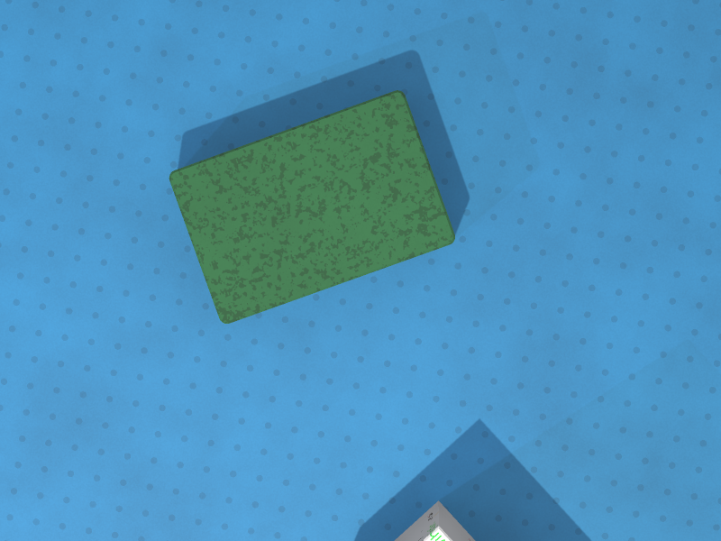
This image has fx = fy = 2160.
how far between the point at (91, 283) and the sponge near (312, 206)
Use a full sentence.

Measured point to point, the point at (91, 283) and the sponge near (312, 206) are 11.2 cm apart.

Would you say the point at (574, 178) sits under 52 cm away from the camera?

no

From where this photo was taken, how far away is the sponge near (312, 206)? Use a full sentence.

The camera's distance to the sponge near (312, 206) comes out to 95.3 cm.

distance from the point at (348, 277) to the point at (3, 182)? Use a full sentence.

The point at (348, 277) and the point at (3, 182) are 16.7 cm apart.

